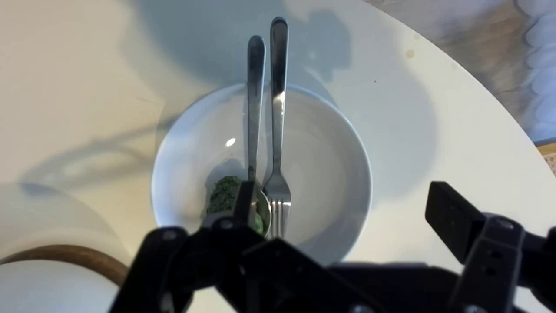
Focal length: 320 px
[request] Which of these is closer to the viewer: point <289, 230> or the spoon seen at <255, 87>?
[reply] The spoon seen at <255, 87>.
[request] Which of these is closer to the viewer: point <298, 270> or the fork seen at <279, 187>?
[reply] Point <298, 270>.
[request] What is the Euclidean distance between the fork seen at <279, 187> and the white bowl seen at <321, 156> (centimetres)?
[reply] 5.2 centimetres.
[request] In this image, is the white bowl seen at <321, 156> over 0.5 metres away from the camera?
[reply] Nope.
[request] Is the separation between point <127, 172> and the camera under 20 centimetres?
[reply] Nope.
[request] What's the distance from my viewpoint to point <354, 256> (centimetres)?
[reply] 33.2 centimetres.
